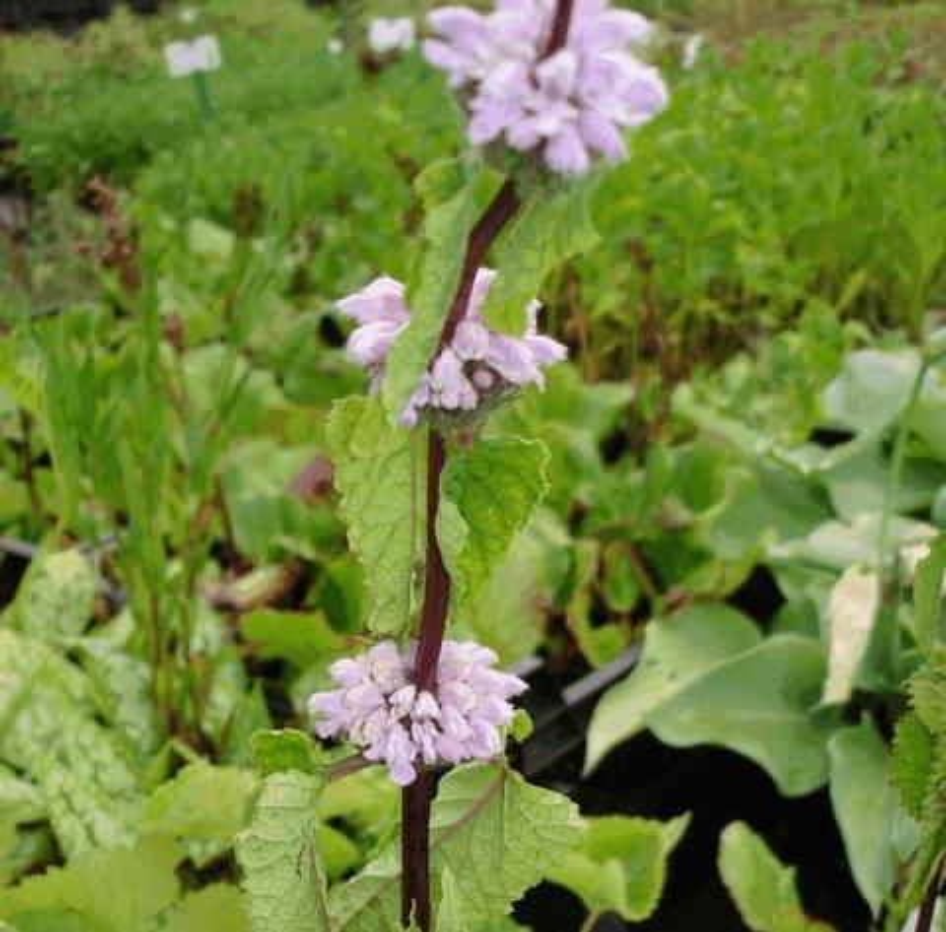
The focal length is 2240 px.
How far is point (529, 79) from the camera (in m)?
0.426
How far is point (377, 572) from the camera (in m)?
0.497
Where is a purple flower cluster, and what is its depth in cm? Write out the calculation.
Location: (458, 359)
Edges: (339, 310), (560, 361)
Apparent size = sqrt((560 - 339)**2 + (361 - 310)**2) = 227 px
Real size ~ 4.7 cm
Distance from the camera = focal length * real size / apparent size = 2240 * 4.7 / 227 = 46.4 cm
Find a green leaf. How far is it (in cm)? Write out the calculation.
Location: (434, 274)
Edges: (393, 420), (468, 168)
Apparent size = sqrt((468 - 393)**2 + (420 - 168)**2) = 263 px
Real size ~ 5.1 cm
Distance from the camera = focal length * real size / apparent size = 2240 * 5.1 / 263 = 43.4 cm
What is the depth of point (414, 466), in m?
0.487
